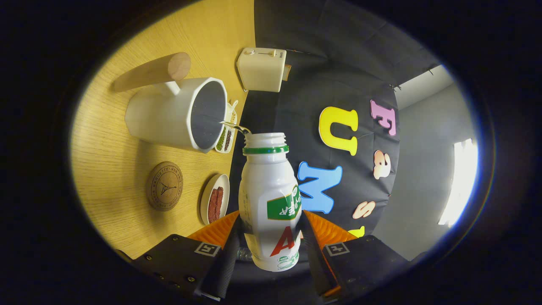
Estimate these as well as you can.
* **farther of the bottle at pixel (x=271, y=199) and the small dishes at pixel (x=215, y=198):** The small dishes.
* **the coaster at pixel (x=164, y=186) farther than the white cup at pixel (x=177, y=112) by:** 9.1 cm.
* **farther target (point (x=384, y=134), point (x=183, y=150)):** Point (x=384, y=134).
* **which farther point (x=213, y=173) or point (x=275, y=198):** Point (x=213, y=173).
